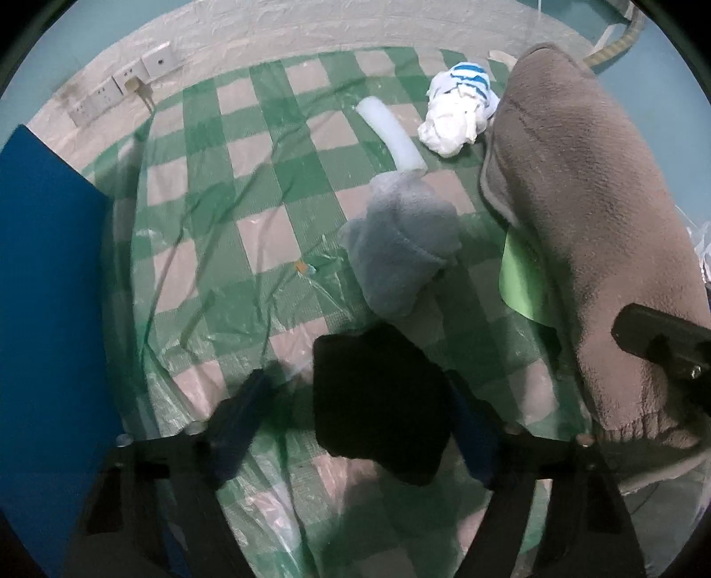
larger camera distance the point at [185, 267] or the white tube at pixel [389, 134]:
The white tube at pixel [389, 134]
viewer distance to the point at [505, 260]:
15 cm
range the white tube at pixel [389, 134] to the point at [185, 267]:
15 cm
